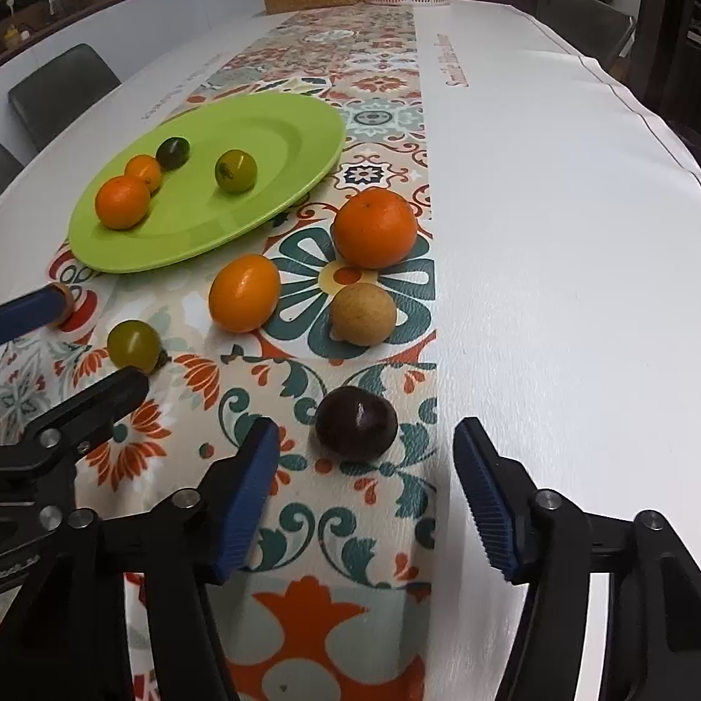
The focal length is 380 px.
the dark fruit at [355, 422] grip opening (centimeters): 2.9
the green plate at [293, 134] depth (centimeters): 26.1
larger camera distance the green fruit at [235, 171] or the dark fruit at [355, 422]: green fruit
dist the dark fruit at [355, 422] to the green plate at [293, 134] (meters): 0.228
